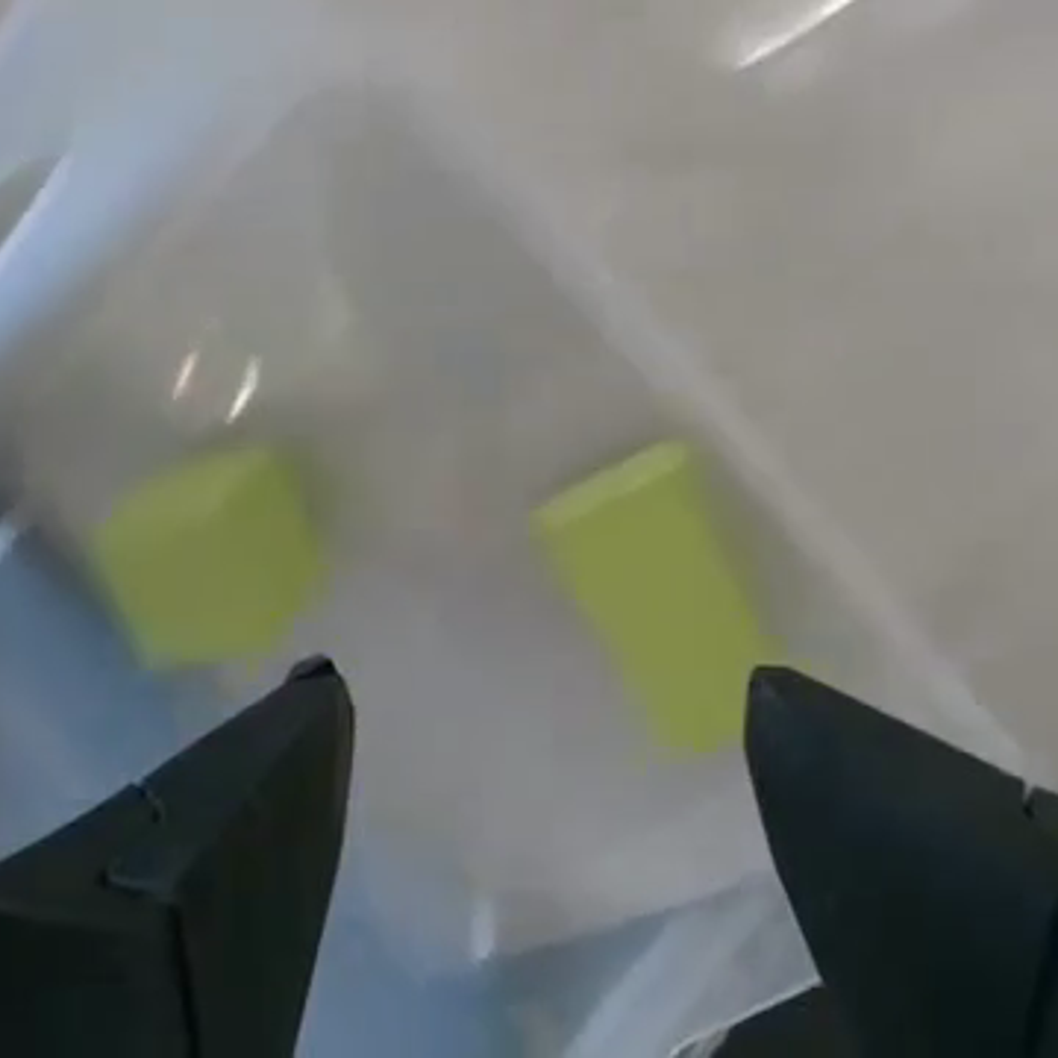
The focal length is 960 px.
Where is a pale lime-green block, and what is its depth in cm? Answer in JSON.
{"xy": [207, 556], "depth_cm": 20.6}
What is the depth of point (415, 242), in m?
0.188
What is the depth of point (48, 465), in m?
0.225
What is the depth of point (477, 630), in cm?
23.4
